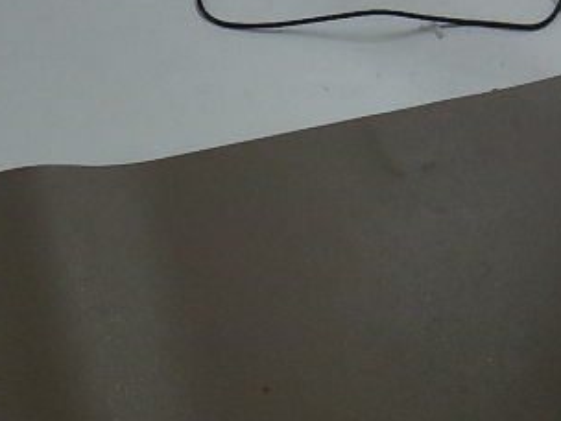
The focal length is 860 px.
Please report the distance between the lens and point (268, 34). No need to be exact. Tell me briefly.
Maybe 58 centimetres.
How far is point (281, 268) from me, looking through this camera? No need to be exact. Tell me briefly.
Roughly 34 centimetres.
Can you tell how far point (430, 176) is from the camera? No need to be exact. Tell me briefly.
Roughly 37 centimetres from the viewpoint.
